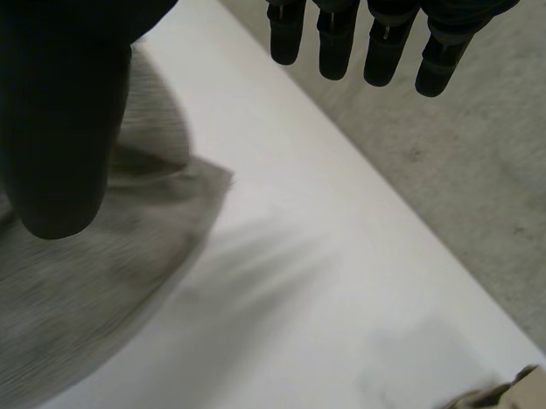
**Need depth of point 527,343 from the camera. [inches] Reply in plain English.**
Measured from the camera, point 527,343 is 22 in away.

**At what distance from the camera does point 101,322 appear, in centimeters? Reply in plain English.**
Measured from the camera, point 101,322 is 22 cm away.

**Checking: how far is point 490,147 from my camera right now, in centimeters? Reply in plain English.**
Seen from the camera, point 490,147 lies at a depth of 55 cm.

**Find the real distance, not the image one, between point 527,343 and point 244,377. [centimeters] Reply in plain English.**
In the real scene, point 527,343 and point 244,377 are separated by 53 cm, point to point.

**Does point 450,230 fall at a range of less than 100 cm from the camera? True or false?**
true

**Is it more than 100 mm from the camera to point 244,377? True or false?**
true

